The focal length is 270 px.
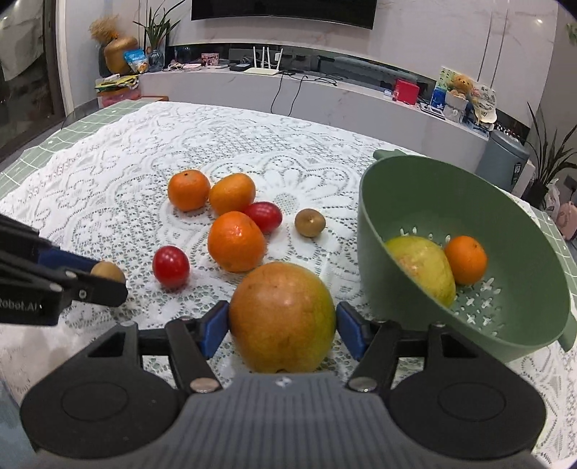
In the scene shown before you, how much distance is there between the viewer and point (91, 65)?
166.3 cm

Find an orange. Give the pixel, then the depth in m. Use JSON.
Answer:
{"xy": [465, 259], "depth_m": 0.202}

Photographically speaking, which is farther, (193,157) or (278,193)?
(193,157)

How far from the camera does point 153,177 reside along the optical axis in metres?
0.30

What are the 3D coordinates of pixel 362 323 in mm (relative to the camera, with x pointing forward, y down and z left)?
(104, 33, -32)

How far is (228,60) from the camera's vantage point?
5.257ft

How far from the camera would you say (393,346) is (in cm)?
7.6

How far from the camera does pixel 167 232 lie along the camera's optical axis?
23.9cm

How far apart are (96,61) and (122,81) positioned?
853mm

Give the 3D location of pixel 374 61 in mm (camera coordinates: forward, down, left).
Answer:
(1341, -1129, -559)

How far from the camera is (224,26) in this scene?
139.8 cm

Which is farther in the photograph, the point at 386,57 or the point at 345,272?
the point at 386,57

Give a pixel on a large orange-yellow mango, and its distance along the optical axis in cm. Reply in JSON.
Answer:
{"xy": [283, 318], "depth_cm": 11.5}

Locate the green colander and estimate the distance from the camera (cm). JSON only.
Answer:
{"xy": [397, 202], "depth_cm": 23.8}

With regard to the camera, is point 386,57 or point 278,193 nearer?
point 278,193

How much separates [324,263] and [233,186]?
10.6 cm

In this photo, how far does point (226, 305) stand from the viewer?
0.13m

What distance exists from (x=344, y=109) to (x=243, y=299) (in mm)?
1495

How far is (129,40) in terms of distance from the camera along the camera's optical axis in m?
1.46

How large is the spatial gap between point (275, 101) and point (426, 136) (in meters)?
0.90
